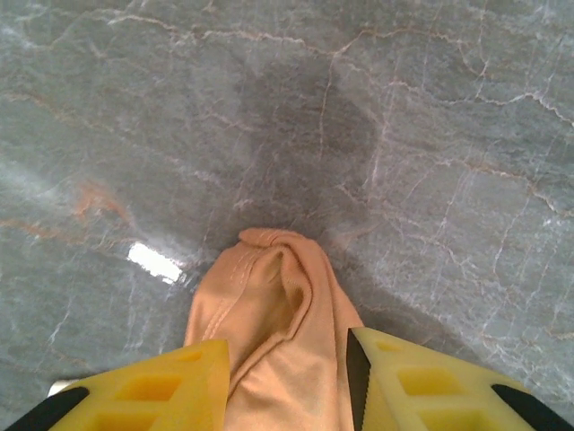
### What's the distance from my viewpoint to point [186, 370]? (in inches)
2.7 in from the camera.

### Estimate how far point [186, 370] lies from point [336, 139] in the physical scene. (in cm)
7.4 cm

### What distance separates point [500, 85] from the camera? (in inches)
4.0 in from the camera.

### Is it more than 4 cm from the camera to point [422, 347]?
yes

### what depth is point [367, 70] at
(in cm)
About 10.0 cm.

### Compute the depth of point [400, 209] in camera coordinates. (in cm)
Roughly 11.3 cm from the viewpoint.

